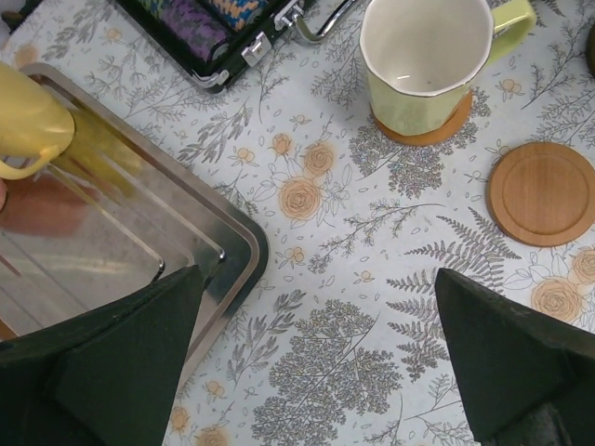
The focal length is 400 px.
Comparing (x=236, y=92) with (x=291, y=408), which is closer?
(x=291, y=408)

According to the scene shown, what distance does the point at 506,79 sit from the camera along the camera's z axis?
1.132 ft

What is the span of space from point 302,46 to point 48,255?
0.332 meters

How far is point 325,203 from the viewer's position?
1.207 feet

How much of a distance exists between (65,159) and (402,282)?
1.192ft

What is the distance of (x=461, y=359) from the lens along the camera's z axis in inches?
4.68

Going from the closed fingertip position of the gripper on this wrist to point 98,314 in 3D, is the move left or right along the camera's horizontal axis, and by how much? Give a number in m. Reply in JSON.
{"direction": "left", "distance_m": 0.056}

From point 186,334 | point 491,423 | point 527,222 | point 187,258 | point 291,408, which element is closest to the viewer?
point 491,423

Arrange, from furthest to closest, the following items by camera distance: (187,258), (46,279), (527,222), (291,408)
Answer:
(46,279) → (187,258) → (291,408) → (527,222)

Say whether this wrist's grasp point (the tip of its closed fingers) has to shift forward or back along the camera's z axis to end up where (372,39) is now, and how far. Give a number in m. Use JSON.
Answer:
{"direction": "forward", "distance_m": 0.116}

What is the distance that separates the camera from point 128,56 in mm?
429

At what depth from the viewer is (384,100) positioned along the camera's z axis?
0.274 metres

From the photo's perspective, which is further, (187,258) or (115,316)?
(187,258)

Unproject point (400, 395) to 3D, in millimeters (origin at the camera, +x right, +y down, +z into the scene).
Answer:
(89, 148, 336)

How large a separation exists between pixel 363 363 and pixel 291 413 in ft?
0.259

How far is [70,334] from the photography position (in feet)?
0.286

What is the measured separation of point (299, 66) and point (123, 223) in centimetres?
23.3

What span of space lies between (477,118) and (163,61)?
0.315 meters

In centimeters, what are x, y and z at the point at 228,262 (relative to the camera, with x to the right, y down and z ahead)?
(-6.4, 3.7, 38.0)

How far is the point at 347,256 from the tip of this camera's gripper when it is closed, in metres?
0.213

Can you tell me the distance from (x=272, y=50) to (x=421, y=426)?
372mm

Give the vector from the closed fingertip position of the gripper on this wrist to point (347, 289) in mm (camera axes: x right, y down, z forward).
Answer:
(38, 39, 207)

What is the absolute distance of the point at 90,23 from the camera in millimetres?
443

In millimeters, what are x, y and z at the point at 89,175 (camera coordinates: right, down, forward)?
(-212, -49, 422)

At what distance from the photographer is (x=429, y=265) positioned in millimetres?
343

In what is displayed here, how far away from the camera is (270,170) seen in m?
0.383
